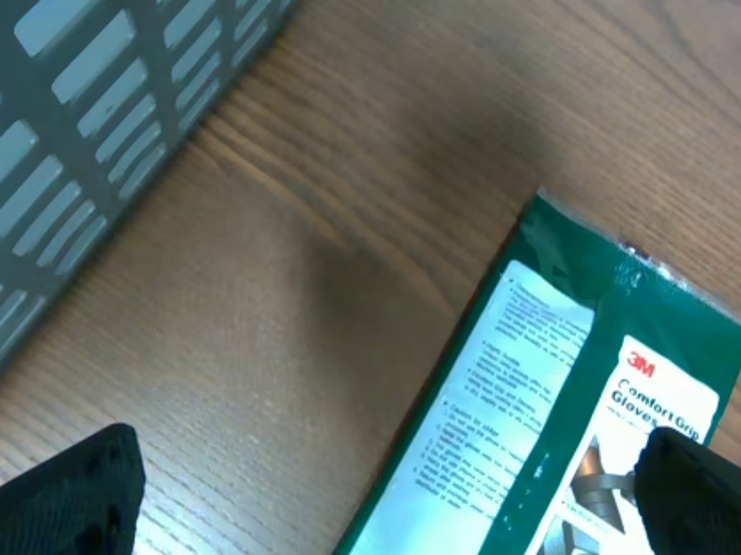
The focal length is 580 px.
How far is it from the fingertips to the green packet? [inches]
8.4 inches
